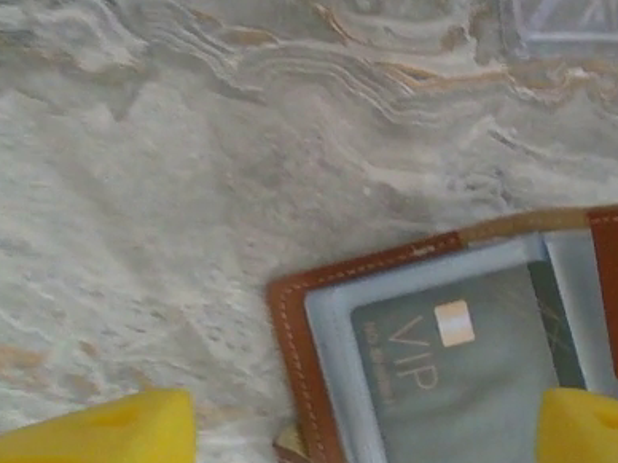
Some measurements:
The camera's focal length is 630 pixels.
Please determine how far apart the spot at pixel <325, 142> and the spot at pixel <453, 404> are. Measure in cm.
8.2cm

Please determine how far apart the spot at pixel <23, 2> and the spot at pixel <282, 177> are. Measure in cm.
8.4cm

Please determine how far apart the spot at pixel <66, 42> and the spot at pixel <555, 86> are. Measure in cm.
15.0cm

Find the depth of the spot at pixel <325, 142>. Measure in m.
0.185m

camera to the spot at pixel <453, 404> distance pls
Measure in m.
0.165m

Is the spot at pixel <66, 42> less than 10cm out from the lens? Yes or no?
No

